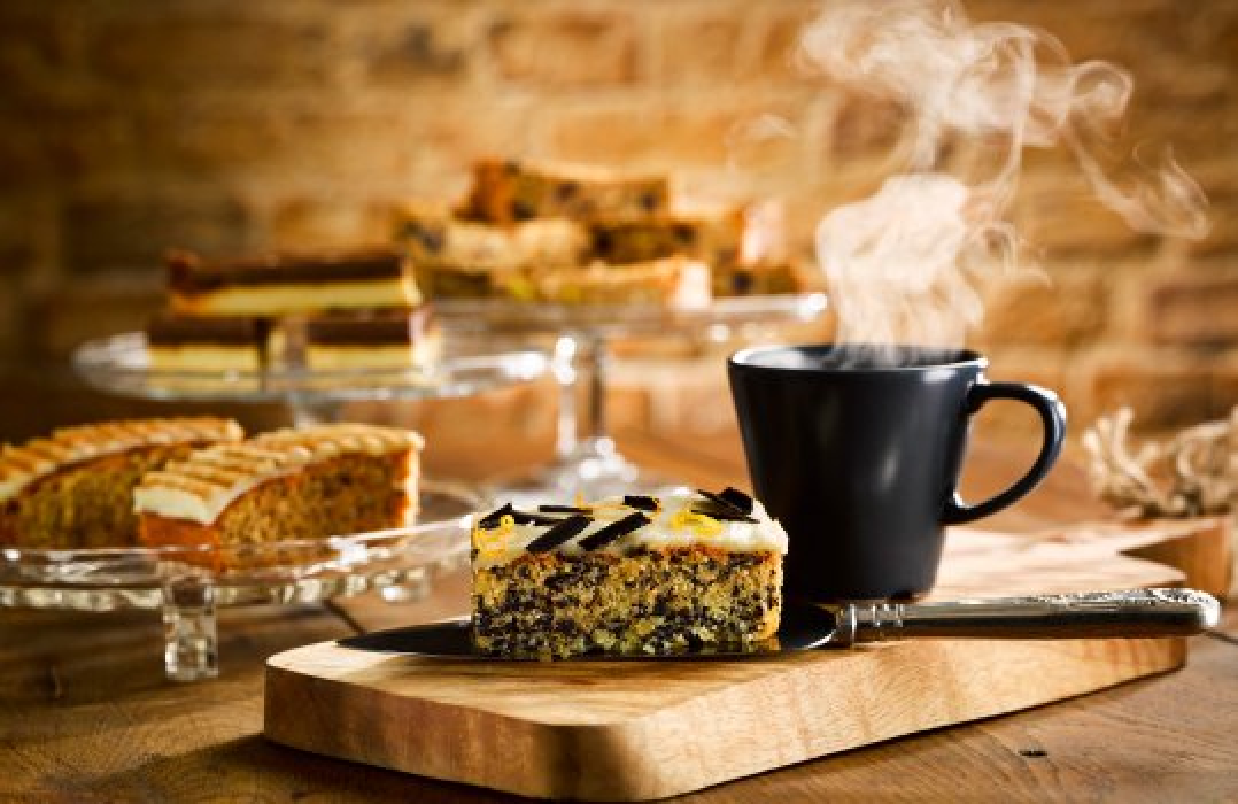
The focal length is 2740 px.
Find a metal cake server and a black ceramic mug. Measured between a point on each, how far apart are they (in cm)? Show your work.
Metal cake server: pixel (890, 623), depth ≈ 95.0 cm
Black ceramic mug: pixel (871, 458), depth ≈ 99.7 cm
Gap across the image ≈ 5.6 cm
Depth gap = 99.7 - 95.0 = 4.7 cm
Total distance = √(gap across the image² + depth gap²) = √(5.6² + 4.7²) = 7.3 cm
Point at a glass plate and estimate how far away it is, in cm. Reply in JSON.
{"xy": [290, 384], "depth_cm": 129.1}
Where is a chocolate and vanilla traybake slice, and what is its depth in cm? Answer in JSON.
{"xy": [628, 575], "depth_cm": 94.1}
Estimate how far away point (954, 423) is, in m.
1.007
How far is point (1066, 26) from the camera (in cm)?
187.9
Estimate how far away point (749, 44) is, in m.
1.890
